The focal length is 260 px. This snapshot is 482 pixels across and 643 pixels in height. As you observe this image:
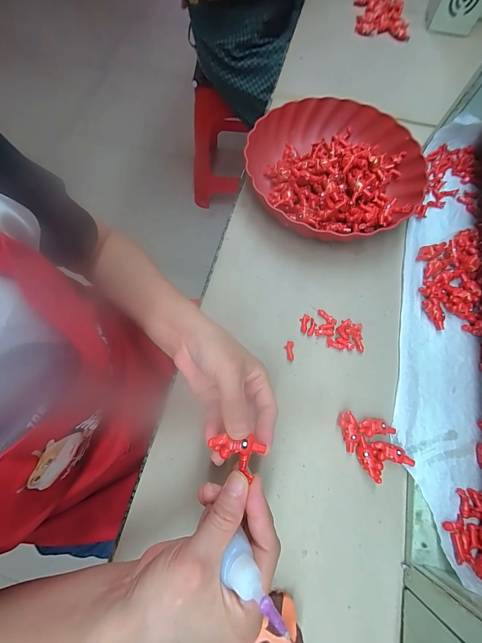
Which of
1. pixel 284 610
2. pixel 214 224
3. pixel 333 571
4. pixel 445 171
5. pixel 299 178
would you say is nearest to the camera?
pixel 284 610

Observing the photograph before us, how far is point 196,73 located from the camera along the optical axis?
799 mm

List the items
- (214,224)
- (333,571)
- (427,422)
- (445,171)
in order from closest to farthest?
(333,571) → (427,422) → (445,171) → (214,224)

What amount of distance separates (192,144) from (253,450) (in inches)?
64.88

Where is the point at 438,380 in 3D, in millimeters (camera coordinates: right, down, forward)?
(223, 66, 294)

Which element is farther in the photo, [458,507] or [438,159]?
[438,159]

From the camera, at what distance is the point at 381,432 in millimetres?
278

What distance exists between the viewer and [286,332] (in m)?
0.324

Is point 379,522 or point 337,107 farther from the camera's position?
point 337,107

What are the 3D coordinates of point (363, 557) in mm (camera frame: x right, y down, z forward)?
(118, 228, 252)

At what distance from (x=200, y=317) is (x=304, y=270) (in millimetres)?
174

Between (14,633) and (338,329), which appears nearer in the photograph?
(14,633)

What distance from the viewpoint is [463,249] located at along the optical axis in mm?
333

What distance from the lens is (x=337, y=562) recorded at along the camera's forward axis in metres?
0.251

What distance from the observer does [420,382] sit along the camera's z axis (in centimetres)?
29.5

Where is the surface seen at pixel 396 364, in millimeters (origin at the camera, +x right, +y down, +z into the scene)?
(188, 52, 315)

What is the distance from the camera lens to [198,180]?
3.940 ft

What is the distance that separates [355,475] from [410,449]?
2.56 inches

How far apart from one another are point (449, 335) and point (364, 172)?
0.230 metres

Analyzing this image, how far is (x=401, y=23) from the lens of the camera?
0.506 metres

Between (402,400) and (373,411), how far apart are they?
3.9cm

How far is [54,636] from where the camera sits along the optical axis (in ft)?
0.553

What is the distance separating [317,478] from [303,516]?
3.7cm
